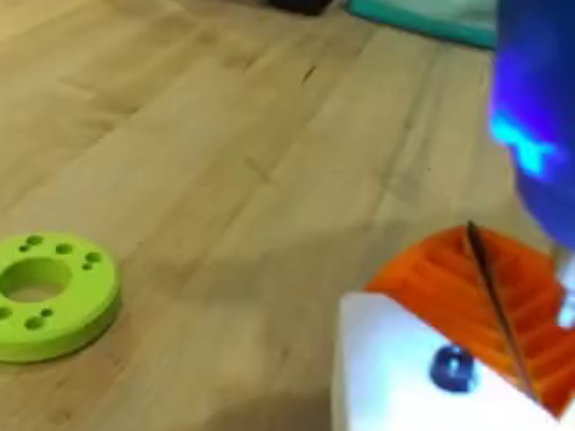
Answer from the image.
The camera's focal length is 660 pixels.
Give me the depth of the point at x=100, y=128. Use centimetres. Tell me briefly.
From the lens, the point at x=100, y=128 is about 51.7 centimeters away.

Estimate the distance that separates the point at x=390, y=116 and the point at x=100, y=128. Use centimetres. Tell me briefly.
Straight-line distance, the point at x=390, y=116 to the point at x=100, y=128: 25.1 centimeters.

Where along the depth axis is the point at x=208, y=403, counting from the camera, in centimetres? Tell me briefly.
The point at x=208, y=403 lies at roughly 32.8 centimeters from the camera.

